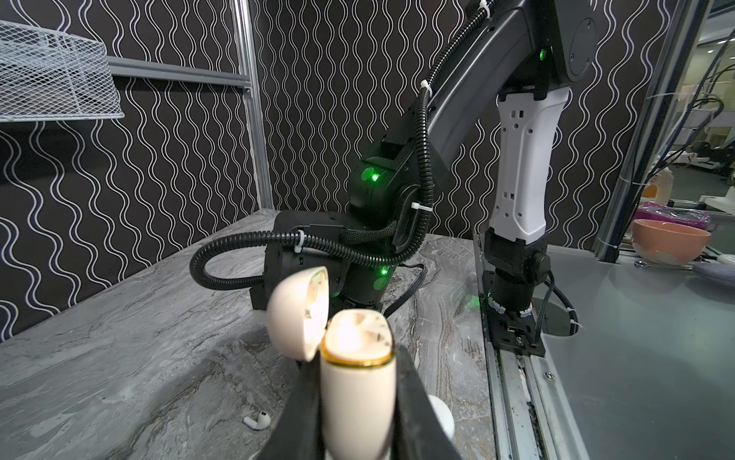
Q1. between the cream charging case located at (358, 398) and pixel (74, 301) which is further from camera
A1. It's pixel (74, 301).

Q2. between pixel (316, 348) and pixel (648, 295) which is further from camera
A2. It's pixel (648, 295).

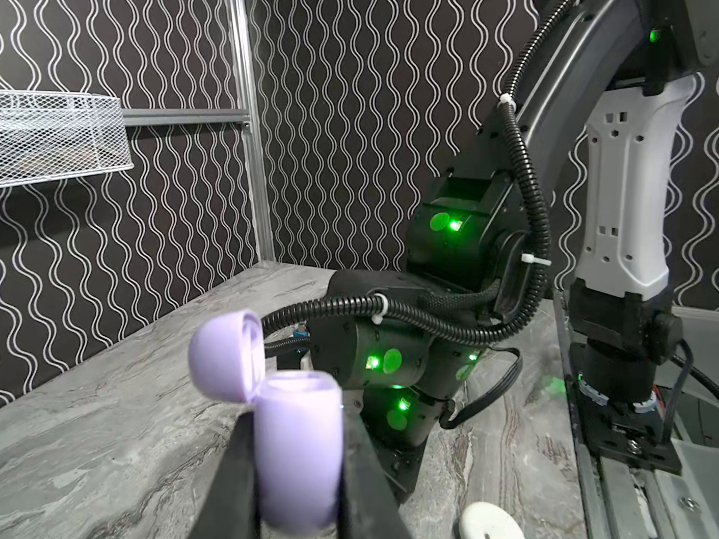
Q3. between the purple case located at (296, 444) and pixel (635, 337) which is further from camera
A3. It's pixel (635, 337).

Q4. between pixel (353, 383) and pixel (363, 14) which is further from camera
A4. It's pixel (363, 14).

